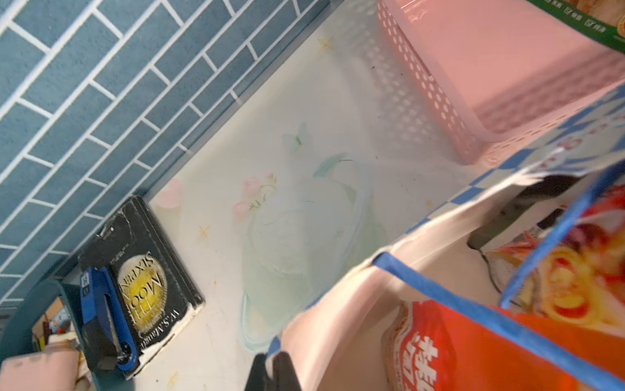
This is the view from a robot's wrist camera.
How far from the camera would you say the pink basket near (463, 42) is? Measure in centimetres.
38.8 centimetres.

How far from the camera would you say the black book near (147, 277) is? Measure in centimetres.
38.2 centimetres.

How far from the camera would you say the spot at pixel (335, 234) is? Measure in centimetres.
35.9 centimetres.

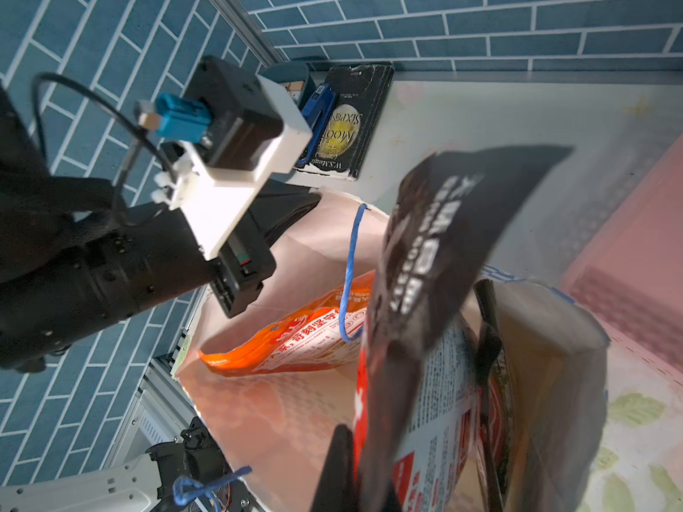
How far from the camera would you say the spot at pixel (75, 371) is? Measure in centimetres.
60.1 centimetres.

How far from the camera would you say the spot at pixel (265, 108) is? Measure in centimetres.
12.1 centimetres.

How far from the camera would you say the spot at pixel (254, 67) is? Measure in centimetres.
72.1 centimetres.

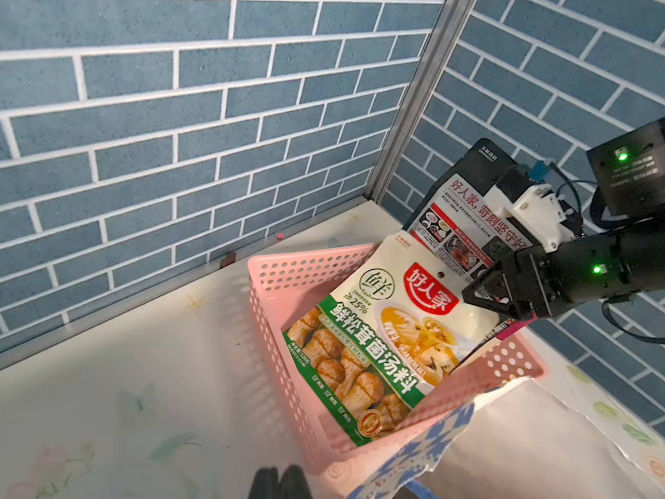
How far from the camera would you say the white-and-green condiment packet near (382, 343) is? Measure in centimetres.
48.7 centimetres.

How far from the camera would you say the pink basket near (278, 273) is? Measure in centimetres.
51.2 centimetres.

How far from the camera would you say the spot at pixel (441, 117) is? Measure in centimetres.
71.0 centimetres.

